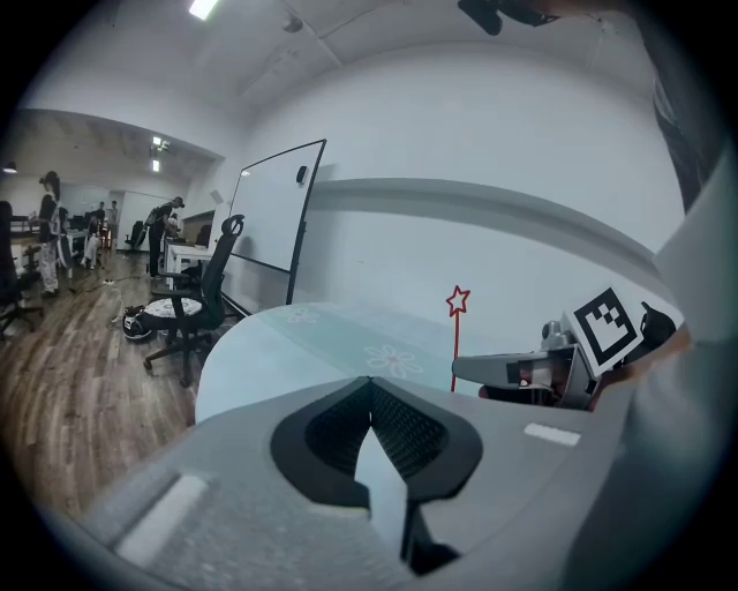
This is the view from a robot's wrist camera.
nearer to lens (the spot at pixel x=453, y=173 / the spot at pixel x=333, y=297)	The spot at pixel x=453, y=173.
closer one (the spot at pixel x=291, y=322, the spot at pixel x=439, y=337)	The spot at pixel x=291, y=322.
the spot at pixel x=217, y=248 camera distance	107.7cm.
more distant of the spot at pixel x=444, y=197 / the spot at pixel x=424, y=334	The spot at pixel x=444, y=197.
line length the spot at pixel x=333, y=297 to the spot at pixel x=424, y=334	75.3cm.
